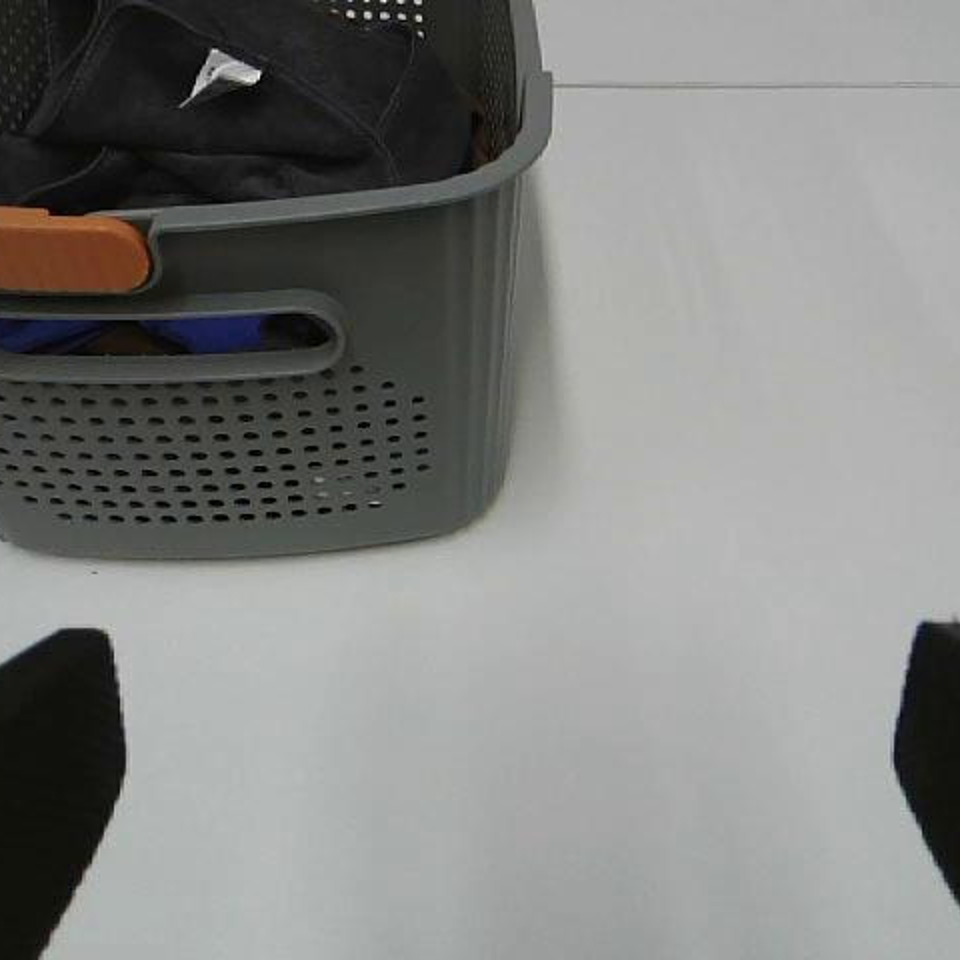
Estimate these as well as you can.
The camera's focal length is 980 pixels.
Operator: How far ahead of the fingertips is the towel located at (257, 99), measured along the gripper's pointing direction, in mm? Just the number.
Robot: 380
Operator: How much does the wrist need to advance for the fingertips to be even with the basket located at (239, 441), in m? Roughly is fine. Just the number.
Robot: 0.24
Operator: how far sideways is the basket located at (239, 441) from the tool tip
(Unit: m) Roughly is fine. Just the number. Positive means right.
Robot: -0.10
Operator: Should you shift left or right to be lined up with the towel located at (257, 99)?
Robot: left
